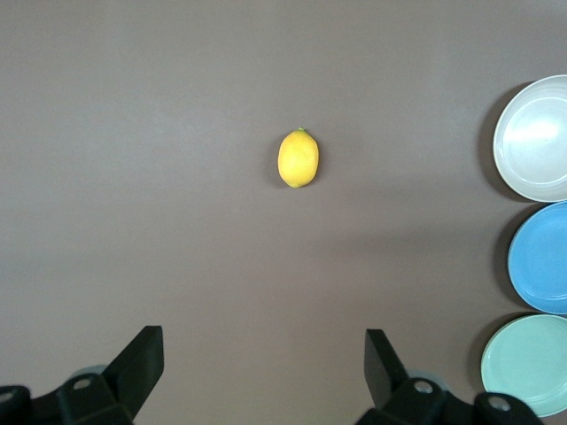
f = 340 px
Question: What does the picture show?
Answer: A yellow lemon lies on a plain grey-brown surface, with white, blue and pale green dishes along the right edge and black gripper fingers at the bottom.

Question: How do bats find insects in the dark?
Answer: Many bats use echolocation, making calls and listening for the echoes.

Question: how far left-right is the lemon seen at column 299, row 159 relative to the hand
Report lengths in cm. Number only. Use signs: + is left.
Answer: -3

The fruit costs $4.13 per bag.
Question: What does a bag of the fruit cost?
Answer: $4.13 per bag

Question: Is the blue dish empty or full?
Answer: It looks empty

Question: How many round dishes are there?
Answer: Three

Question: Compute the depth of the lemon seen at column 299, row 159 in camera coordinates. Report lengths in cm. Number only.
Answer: 52

